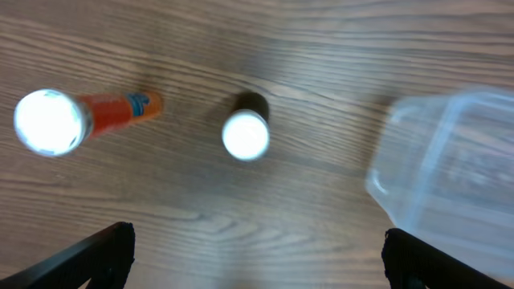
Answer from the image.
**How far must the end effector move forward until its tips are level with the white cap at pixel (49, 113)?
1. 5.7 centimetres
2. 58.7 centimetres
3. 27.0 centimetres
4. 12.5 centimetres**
1

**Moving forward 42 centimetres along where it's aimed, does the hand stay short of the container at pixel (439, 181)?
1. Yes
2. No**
2

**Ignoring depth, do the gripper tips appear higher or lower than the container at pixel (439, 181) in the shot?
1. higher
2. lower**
2

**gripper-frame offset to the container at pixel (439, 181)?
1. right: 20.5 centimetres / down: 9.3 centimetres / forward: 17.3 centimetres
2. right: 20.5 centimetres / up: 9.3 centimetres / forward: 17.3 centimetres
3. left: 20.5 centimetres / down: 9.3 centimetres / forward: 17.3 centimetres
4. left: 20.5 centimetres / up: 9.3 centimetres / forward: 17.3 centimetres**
1

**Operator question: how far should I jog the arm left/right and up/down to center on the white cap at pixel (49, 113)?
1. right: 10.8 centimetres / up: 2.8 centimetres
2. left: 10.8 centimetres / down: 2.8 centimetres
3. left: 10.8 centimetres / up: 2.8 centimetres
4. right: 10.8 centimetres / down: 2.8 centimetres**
3

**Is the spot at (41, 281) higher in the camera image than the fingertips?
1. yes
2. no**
2

